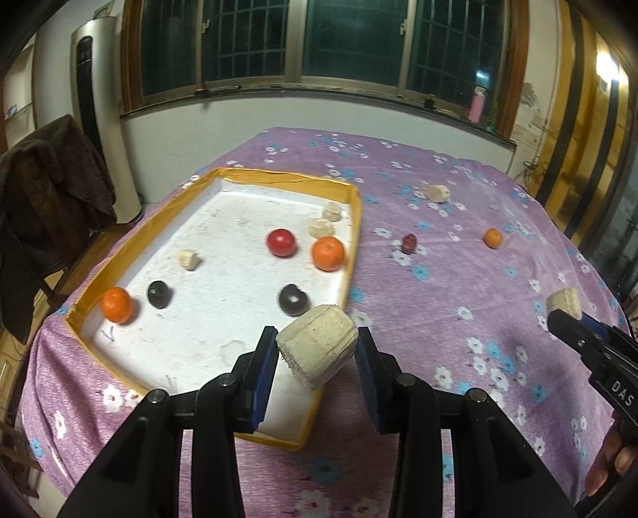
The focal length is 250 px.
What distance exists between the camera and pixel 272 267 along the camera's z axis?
24.6cm

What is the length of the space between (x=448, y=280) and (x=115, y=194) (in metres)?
1.961

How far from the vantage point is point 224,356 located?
0.567 ft

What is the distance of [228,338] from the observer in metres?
0.185

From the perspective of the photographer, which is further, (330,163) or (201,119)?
(201,119)

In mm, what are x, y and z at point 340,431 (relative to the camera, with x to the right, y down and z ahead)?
(17, 110, 141)

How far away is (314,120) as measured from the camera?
1.161 meters

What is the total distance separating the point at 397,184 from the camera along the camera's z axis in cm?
42.3

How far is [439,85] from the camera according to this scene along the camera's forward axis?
1032 mm

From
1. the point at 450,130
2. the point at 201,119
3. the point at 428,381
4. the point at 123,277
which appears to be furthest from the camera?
the point at 201,119

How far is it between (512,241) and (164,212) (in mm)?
512

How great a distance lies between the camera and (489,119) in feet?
3.151

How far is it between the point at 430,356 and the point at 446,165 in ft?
1.875

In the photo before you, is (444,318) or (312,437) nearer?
(312,437)

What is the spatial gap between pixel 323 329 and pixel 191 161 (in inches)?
67.94

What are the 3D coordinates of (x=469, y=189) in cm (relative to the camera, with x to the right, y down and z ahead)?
(34.4, -17.8, 45.4)

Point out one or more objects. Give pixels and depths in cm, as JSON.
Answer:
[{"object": "dark red date", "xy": [409, 243], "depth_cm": 27.5}, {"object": "red fruit", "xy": [281, 242], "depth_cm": 24.4}, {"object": "purple flowered cloth", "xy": [439, 287], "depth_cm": 24.4}, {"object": "pale ridged chunk", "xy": [318, 350], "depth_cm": 9.6}, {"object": "yellow-rimmed tray", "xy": [356, 207], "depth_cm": 28.0}]

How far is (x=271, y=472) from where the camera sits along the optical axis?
4.56 inches
